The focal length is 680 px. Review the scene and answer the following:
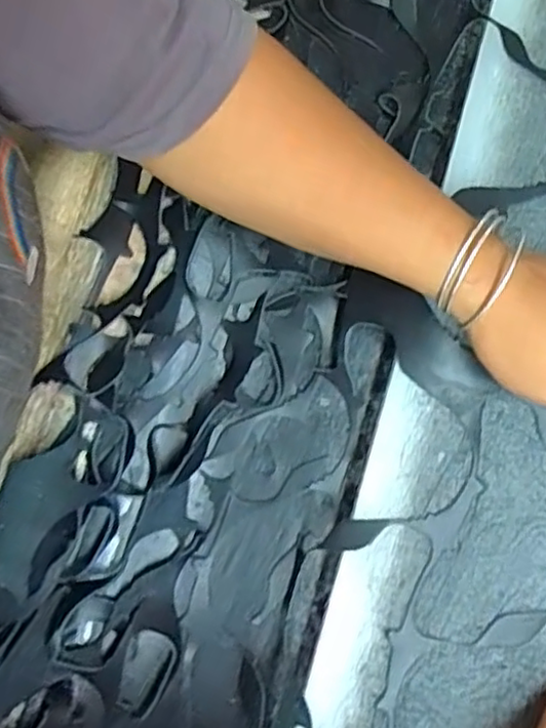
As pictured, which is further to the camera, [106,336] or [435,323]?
[106,336]

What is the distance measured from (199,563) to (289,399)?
10.8 centimetres

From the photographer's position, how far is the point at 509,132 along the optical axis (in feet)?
1.28

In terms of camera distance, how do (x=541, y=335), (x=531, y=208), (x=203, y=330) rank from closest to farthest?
(x=541, y=335) < (x=531, y=208) < (x=203, y=330)

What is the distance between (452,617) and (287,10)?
38.0 cm

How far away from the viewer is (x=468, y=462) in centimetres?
39.0

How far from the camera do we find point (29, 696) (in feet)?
1.38

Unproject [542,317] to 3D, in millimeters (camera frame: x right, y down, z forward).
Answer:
(138, -24, 326)

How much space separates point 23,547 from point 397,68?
36.1 centimetres

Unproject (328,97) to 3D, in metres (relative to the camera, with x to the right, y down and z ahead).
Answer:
(0.030, -0.141, 0.338)

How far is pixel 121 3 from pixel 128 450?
24.5 cm

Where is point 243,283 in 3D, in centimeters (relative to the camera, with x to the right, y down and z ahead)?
(-1.5, -5.3, 42.9)

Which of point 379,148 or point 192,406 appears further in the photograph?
point 192,406

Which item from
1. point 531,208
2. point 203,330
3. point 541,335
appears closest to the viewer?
point 541,335

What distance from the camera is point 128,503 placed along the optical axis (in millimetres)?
429

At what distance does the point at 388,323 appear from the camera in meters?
0.40

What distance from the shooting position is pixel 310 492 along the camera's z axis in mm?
434

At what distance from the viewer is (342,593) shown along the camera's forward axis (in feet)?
1.31

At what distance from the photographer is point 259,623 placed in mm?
436

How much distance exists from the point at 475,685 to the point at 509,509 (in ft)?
0.31

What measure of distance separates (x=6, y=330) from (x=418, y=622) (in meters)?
0.26

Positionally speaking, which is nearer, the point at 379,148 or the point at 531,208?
the point at 379,148

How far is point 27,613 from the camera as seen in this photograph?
416 mm
